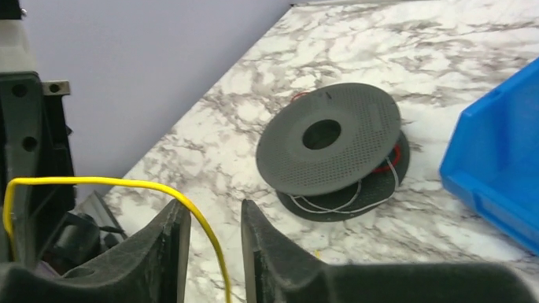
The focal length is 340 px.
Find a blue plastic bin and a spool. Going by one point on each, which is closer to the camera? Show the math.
Blue plastic bin: pixel (499, 168), depth: about 36.4 cm
Spool: pixel (332, 157), depth: about 42.6 cm
Depths: 36.4 < 42.6
Answer: blue plastic bin
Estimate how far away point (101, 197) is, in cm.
81.9
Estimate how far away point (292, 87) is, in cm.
68.4
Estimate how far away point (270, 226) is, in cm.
10.9
